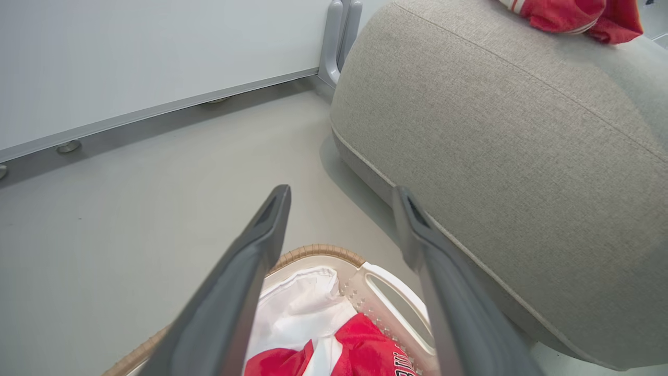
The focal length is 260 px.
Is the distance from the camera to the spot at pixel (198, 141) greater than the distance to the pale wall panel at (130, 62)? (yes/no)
yes
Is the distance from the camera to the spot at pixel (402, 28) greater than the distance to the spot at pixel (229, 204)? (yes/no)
no
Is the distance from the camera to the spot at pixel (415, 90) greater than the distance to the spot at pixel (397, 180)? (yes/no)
no
